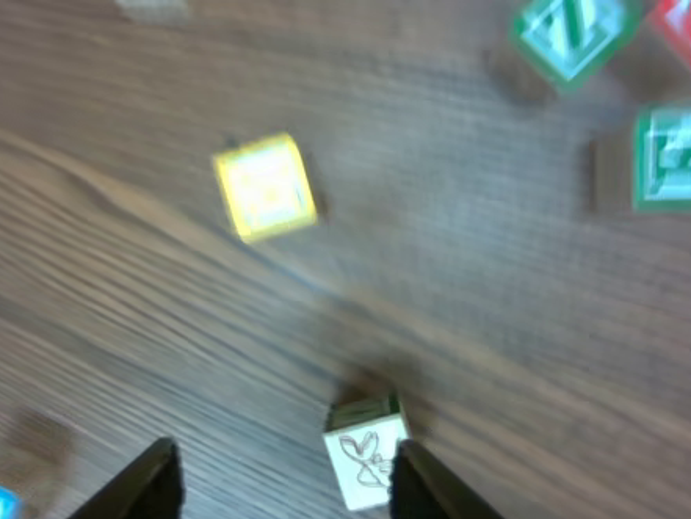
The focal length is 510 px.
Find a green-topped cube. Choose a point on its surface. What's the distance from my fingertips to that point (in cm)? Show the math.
Where the fingertips would meet: pixel (282, 466), depth ≈ 9.5 cm
Green-topped cube: pixel (669, 162), depth ≈ 16.0 cm
Ahead = object depth − fingertip depth = 16.0 − 9.5 = 6.5 cm
Right of the fingertips ≈ 12.3 cm
Down from the fingertips ≈ -7.2 cm
Distance = √(ahead² + right² + down²) = √(6.5² + 12.3² + (-7.2)²) = 15.7 cm
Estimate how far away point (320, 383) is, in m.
0.217
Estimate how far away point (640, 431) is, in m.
0.197
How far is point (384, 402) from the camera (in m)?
0.200
